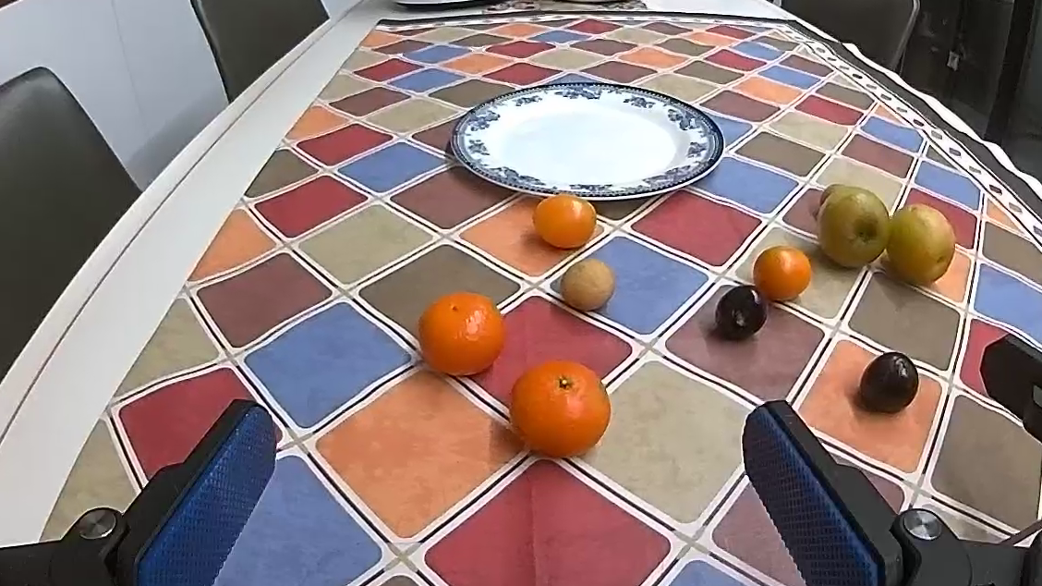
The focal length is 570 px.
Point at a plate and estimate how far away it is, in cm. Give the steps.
Location: (587, 140)
Edges: (452, 131), (723, 150)
Size in the image = √((723 - 452)² + (150 - 131)²) = 272 px
Actual size ≈ 22.0 cm
Depth = focal length · actual size / size in the image = 570 · 22.0 / 272 = 46.1 cm
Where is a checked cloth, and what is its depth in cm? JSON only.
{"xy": [544, 550], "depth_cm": 19.0}
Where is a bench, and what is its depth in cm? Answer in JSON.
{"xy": [165, 208], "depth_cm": 42.0}
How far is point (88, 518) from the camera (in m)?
0.062
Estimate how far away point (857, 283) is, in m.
0.301
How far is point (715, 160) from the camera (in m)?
0.401
